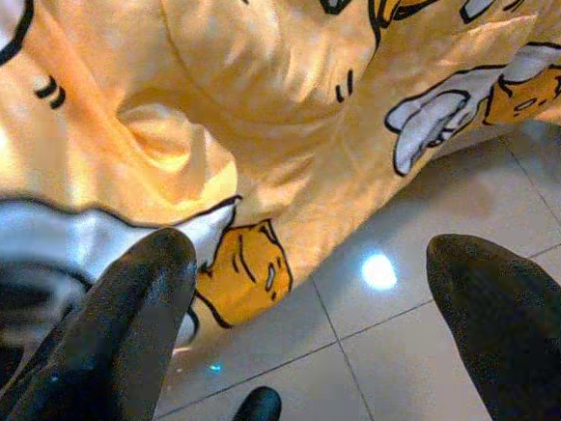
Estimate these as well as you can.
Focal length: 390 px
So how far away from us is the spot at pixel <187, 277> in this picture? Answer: roughly 3.9 inches
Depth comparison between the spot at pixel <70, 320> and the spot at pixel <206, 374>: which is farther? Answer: the spot at pixel <206, 374>
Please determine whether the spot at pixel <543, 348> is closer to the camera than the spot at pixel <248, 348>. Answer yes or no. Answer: yes
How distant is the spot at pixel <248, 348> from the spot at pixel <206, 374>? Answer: roughly 3.1 inches
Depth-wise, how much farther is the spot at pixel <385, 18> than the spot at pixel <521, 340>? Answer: roughly 9.1 inches
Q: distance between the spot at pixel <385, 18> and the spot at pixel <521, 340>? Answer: roughly 11.4 inches
